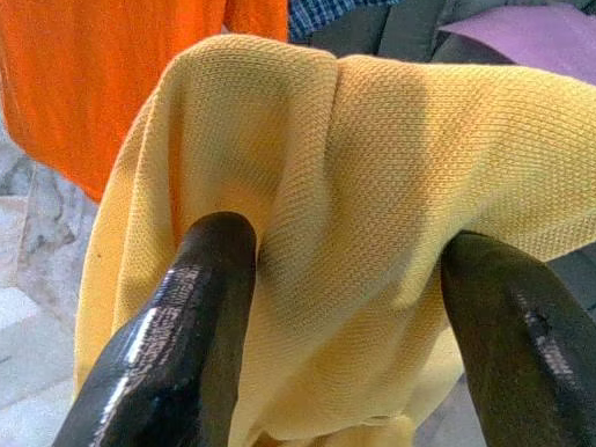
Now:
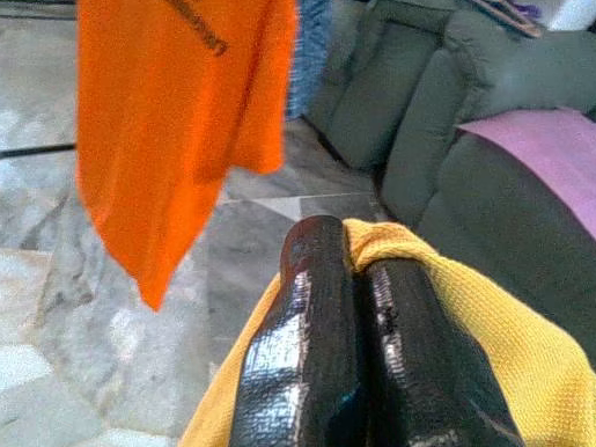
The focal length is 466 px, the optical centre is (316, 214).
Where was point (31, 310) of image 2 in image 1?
[13, 255]
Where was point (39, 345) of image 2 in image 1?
[25, 287]
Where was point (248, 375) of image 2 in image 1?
on the gripper
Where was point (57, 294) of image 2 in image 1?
[38, 237]
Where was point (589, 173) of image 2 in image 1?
[580, 66]
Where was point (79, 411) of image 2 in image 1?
[71, 347]
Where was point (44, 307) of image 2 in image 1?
[26, 250]
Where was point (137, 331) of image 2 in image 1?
hidden
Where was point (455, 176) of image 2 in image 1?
hidden
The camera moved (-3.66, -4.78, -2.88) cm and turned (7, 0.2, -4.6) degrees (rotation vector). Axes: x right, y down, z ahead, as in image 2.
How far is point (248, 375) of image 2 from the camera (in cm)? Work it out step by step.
Same point in image 1: it moves with the camera, so can't triangulate
Estimated depth ~ 6.1 cm
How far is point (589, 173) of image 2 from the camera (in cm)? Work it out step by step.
Same point in image 1: (580, 66)
Lens distortion: small
Without the rotation = (580, 66) rotated by (-7, -0.2, 4.6) degrees = (579, 147)
Disparity in y = 147 - 173 = -26 px
Pixels from centre = 147 - 214 = -67 px
Depth = (focal length * move down - pixels from centre * move ahead) / disparity = (466 * (-4.78) - (-67) * (-2.88)) / (-26) = (-2227.48 - 192.96) / (-26) = -2420.44 / (-26) = 93.1 cm
